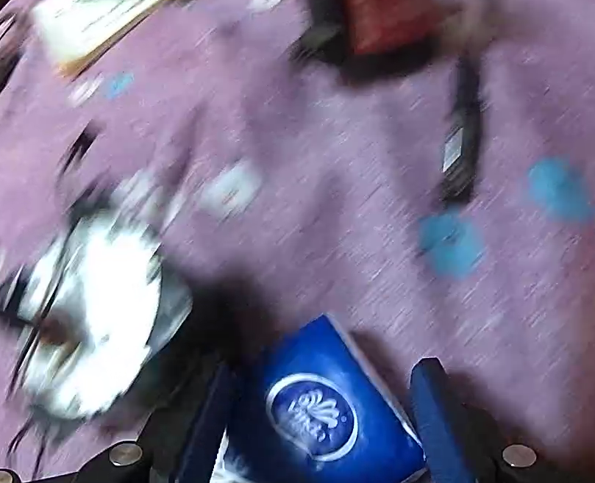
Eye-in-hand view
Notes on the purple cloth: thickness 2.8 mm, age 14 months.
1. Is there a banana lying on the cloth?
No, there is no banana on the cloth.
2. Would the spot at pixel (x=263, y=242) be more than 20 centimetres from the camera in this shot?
No.
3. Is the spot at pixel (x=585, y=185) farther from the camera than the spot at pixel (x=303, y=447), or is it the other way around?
The spot at pixel (x=585, y=185).
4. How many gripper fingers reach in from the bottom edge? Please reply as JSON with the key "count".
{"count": 2}
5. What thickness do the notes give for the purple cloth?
2.8 mm
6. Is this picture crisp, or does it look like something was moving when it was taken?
It looks blurred by motion, especially toward the top and left.
